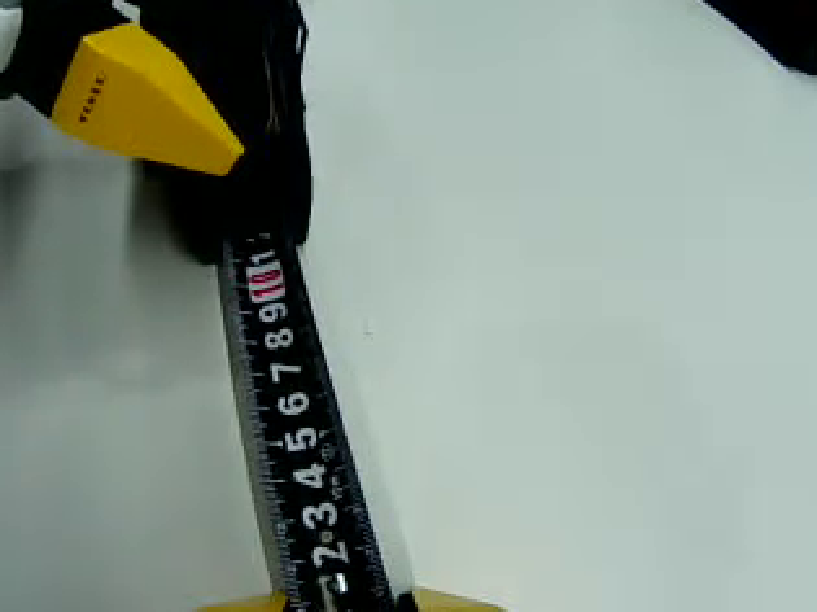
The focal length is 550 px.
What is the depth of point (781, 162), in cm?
20.3
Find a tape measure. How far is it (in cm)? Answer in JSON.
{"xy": [307, 491], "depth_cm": 12.5}
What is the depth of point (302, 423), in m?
0.133
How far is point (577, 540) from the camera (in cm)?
12.7
